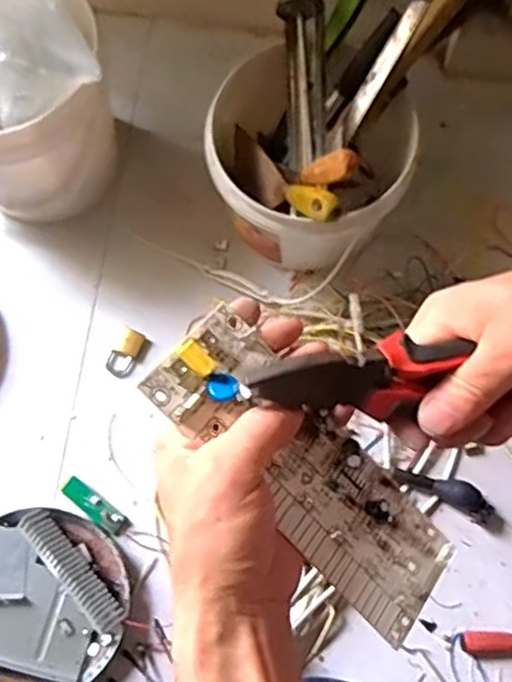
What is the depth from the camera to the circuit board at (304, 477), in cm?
34.7
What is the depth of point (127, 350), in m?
0.820
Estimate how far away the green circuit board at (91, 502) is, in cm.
77.3
